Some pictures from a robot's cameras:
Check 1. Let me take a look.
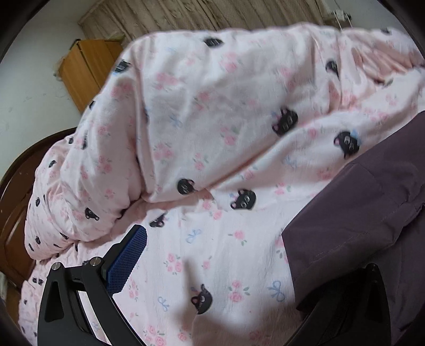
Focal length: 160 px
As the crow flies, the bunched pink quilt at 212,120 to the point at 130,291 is 247 millimetres.
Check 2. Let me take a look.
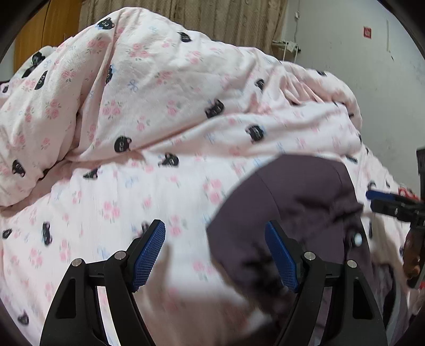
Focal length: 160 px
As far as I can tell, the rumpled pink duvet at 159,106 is 195 millimetres from the camera.
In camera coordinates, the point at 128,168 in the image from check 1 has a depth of 229 millimetres.
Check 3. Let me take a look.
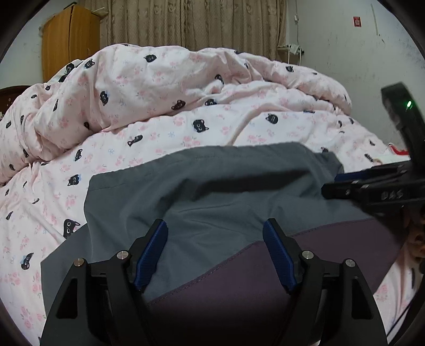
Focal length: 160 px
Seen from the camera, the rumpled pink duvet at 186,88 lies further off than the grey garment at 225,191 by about 174 millimetres.
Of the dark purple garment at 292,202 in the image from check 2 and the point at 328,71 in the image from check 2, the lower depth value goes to the dark purple garment at 292,202 in the image from check 2.
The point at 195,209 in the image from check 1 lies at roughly 199 millimetres from the camera.
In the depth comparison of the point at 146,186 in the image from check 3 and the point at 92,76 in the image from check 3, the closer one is the point at 146,186 in the image from check 3.
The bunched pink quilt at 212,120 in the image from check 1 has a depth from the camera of 164 millimetres.
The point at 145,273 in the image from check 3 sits 66 millimetres from the camera.
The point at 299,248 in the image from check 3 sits 74 millimetres from the camera.
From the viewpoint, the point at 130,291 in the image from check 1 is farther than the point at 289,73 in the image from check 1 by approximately 37 millimetres.
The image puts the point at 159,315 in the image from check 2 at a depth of 101 millimetres.
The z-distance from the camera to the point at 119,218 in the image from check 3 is 113 millimetres.
